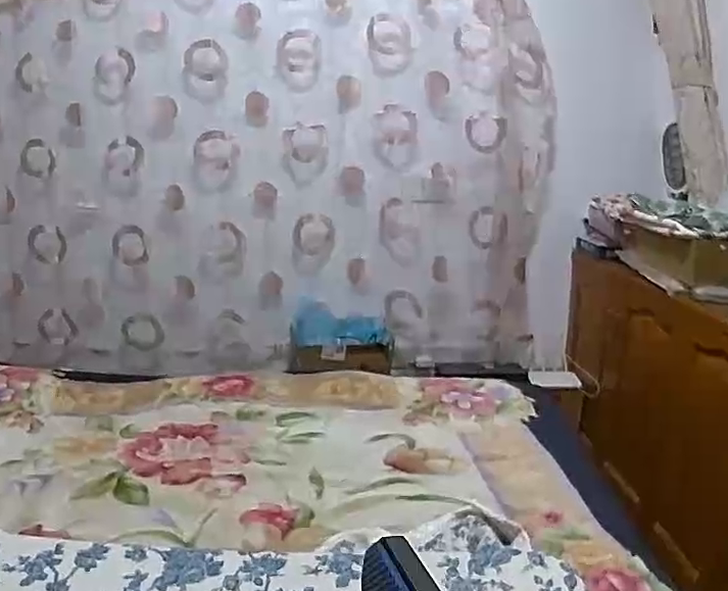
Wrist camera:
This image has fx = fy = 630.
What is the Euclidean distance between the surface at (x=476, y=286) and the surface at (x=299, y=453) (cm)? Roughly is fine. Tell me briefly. I'd say 123 cm.
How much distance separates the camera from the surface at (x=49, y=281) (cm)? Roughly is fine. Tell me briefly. Looks like 207 cm.
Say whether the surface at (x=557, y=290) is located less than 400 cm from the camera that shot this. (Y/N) Y
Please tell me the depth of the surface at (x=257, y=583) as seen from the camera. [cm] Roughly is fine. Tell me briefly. The depth is 35 cm.
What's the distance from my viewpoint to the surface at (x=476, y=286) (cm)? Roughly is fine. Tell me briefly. Roughly 218 cm from the viewpoint.
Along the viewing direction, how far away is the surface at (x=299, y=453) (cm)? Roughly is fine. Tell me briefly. Estimated at 110 cm.
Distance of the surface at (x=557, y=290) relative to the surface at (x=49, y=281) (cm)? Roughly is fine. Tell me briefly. I get 180 cm.
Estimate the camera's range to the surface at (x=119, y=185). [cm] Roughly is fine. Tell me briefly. Close to 205 cm.
